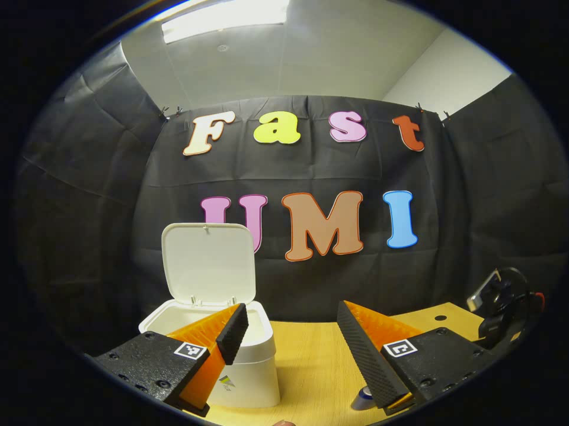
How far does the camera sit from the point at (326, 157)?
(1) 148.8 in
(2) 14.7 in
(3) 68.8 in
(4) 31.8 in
(4)
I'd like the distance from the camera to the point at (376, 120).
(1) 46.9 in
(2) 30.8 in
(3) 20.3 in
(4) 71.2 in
(2)
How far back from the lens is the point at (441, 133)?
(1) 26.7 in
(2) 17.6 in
(1)
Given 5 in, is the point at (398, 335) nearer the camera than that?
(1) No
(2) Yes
(2)
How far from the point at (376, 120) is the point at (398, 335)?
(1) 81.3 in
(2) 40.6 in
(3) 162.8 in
(2)
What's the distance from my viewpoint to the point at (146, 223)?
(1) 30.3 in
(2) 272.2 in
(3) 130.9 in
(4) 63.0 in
(1)
